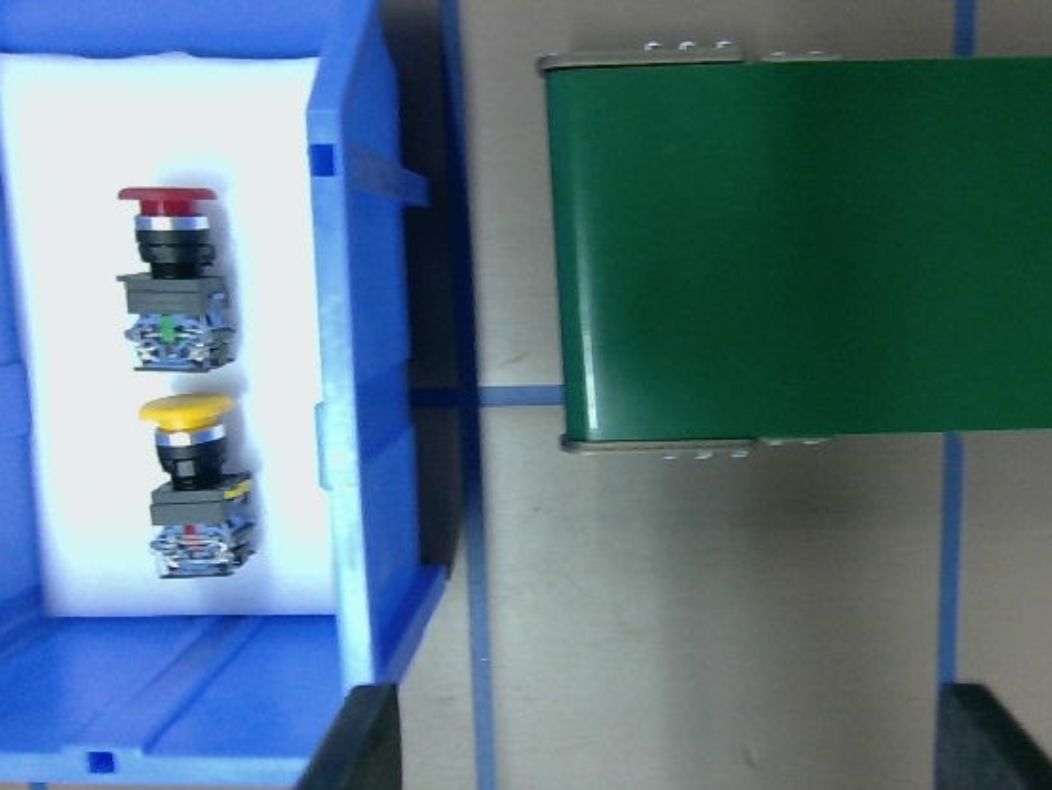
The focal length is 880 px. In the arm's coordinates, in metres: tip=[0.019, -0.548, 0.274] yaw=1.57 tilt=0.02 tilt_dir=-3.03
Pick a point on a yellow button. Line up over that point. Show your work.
Yellow button: pixel (187, 410)
Where the gripper would land: (639, 448)
Error right in the picture: about -0.199 m
Error up in the picture: about 0.030 m
Picture right, in the arm's axes = (cos(yaw), sin(yaw)) = (cos(1.57), sin(1.57)) = (0.001, 1.000)
Picture up, in the arm's axes = (-sin(yaw), cos(yaw)) = (-1.000, 0.001)
Move = error right * picture right + error up * picture up = -0.199 * (0.001, 1.000) + 0.030 * (-1.000, 0.001) = (-0.030, -0.199) m
Goal = tip + move = (0.019, -0.548) + (-0.030, -0.199) = (-0.011, -0.747) m
Distance to move = sqrt((-0.030)^2 + (-0.199)^2) = 0.201 m
Already lined up (within 0.02 m)? 0.201 >= 0.02, so no
